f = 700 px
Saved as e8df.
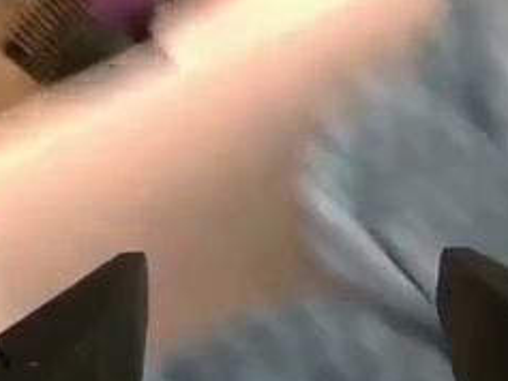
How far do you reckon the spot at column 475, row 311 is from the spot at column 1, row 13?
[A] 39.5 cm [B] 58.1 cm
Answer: [B]
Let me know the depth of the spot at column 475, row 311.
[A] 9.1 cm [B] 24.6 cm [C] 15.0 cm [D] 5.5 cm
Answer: [A]
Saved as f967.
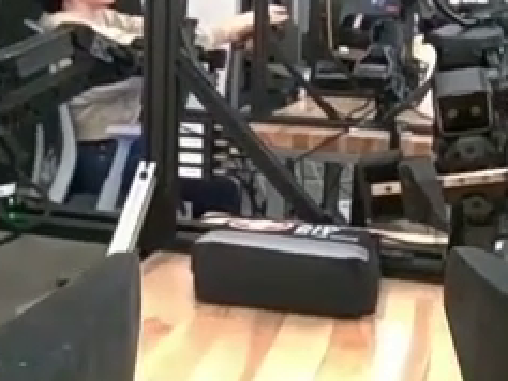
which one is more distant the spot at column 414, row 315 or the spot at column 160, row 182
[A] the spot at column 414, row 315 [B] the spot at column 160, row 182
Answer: [B]
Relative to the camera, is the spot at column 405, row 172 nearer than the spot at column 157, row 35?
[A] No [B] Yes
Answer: [B]
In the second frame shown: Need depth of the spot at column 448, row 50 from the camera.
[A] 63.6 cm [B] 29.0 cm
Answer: [A]
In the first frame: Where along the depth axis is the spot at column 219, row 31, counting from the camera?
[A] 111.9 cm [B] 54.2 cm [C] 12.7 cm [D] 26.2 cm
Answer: [D]
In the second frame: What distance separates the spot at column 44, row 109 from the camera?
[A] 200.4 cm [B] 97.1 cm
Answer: [B]
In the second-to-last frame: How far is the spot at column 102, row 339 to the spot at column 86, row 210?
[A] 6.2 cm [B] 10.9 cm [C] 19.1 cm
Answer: [C]
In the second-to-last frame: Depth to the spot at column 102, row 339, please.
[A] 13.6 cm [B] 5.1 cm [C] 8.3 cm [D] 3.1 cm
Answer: [C]
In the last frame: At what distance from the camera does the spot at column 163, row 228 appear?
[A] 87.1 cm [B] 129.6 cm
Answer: [A]
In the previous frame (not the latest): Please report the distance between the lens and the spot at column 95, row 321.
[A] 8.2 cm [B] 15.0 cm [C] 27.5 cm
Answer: [A]
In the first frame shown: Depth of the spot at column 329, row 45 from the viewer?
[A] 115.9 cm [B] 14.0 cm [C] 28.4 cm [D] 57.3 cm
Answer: [C]
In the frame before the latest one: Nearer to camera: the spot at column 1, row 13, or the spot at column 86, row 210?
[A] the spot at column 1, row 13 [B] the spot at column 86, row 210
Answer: [B]
